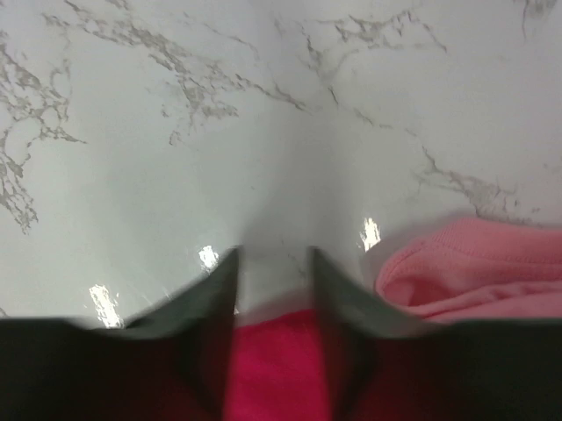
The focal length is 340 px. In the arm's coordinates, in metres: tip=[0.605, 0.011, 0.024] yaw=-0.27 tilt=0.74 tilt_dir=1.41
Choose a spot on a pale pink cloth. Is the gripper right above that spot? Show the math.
Pale pink cloth: at (477, 269)
Where the gripper would land: (276, 255)
Error right in the image ≈ 0.083 m
Error up in the image ≈ -0.002 m
Image right, in the arm's axes = (cos(yaw), sin(yaw)) = (cos(-0.27), sin(-0.27)) = (0.964, -0.267)
Image up, in the arm's axes = (-sin(yaw), cos(yaw)) = (0.267, 0.964)
Move = error right * image right + error up * image up = 0.083 * (0.964, -0.267) + (-0.002) * (0.267, 0.964) = (0.079, -0.024) m
Target = tip + move = (0.605, 0.011) + (0.079, -0.024) = (0.684, -0.013) m
Length of the move = sqrt(0.079^2 + (-0.024)^2) = 0.083 m
Lined up (within 0.02 m)? 0.083 >= 0.02, so no
